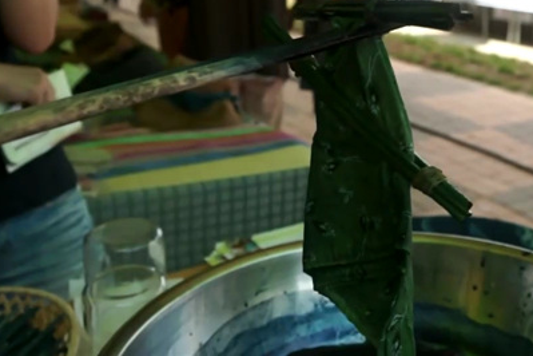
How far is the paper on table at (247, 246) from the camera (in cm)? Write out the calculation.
Opposite edges: (204, 257), (303, 228)
True size ≈ 22.2 cm
Apparent size = sqrt((303 - 204)^2 + (257 - 228)^2) = 103 px
Focal length ≈ 690 px
Distance = focal length * true size / apparent size = 690 * 22.2 / 103 = 148.7 cm
